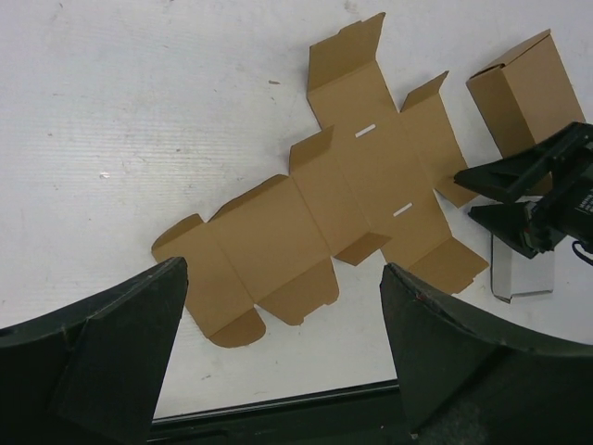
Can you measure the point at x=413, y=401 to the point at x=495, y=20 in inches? 21.4 inches
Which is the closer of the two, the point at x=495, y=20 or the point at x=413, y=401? The point at x=413, y=401
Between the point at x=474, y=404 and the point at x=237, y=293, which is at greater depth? The point at x=237, y=293
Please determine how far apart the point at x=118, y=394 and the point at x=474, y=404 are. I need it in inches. 3.3 inches
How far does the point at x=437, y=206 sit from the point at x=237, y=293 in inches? 10.6 inches
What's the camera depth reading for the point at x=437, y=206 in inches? 18.0 inches
